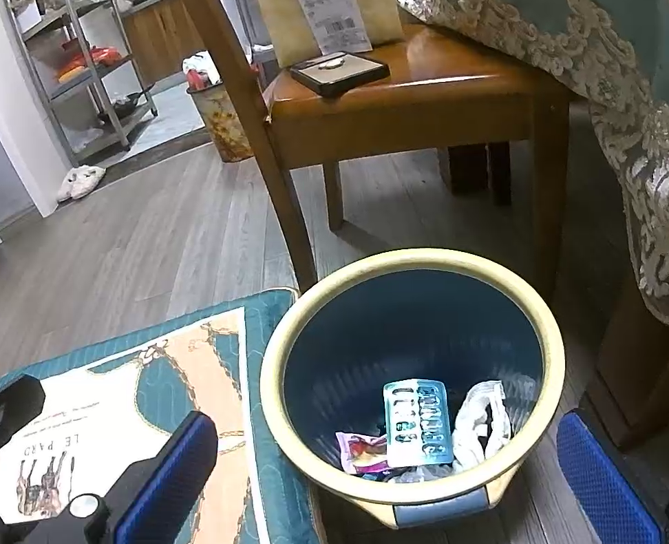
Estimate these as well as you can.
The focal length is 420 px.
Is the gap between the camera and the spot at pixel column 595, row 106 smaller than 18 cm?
no
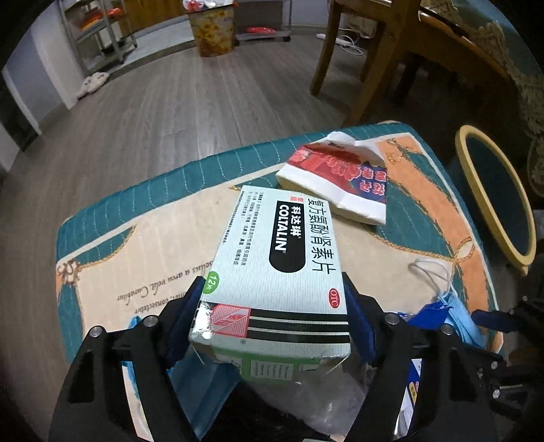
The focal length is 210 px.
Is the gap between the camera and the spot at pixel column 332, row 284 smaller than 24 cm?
yes
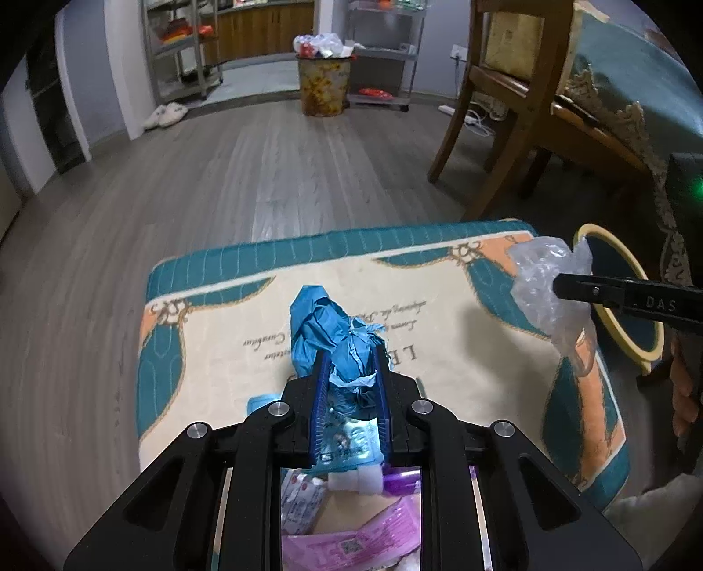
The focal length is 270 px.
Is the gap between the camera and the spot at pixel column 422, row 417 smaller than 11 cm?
yes
